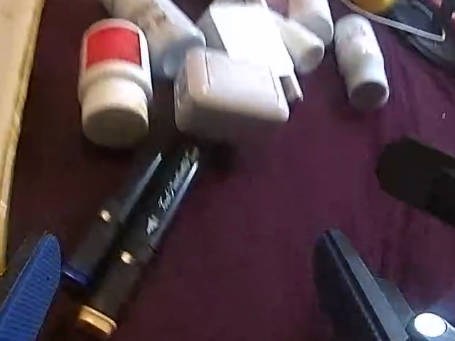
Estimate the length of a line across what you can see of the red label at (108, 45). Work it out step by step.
Real size ≈ 2.6 cm
Edges: (85, 47), (141, 44)
Size in the image = √((141 − 85)² + (47 − 44)²) = 56 px
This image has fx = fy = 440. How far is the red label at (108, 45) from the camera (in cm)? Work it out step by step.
Depth = focal length × real size / size in the image = 440 × 2.6 / 56 = 20.4 cm
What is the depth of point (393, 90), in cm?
31.5
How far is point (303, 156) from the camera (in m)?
0.23
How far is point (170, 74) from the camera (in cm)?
23.1
